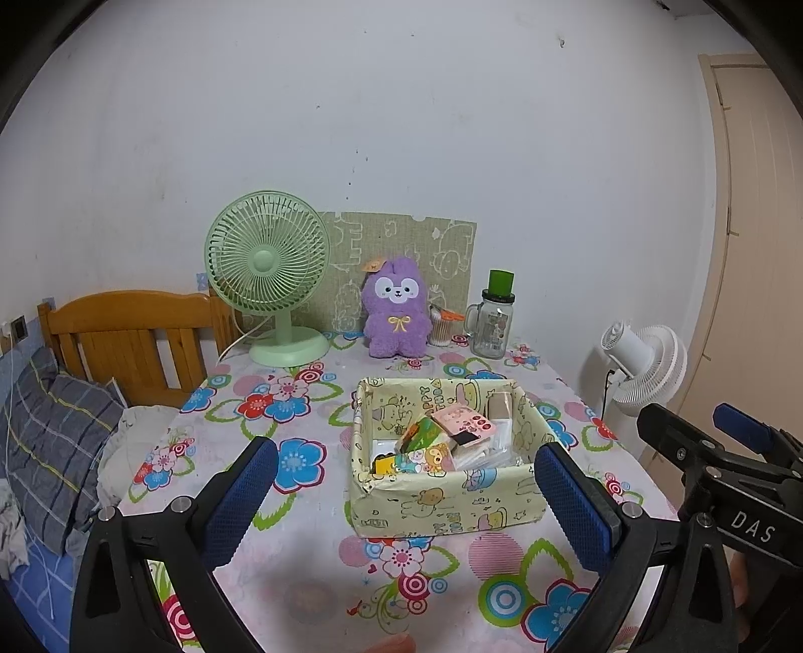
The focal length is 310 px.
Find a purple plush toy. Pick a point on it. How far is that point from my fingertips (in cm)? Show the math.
Where the fingertips would meet: at (404, 431), depth ≈ 13.1 cm
Purple plush toy: at (396, 313), depth ≈ 60.5 cm
Forward = object depth - fingertip depth = 60.5 - 13.1 = 47.4 cm
Right of the fingertips ≈ -1.5 cm
Down from the fingertips ≈ -10.9 cm
Distance = √(forward² + right² + down²) = √(47.4² + (-1.5)² + (-10.9)²) = 48.7 cm
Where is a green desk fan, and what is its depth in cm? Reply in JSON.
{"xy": [268, 281], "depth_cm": 44.6}
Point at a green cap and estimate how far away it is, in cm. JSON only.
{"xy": [501, 283], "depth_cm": 59.3}
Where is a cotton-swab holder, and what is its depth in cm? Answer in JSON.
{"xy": [442, 326], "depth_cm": 66.9}
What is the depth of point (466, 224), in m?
0.665
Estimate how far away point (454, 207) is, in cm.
64.5
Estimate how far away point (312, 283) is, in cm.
49.8
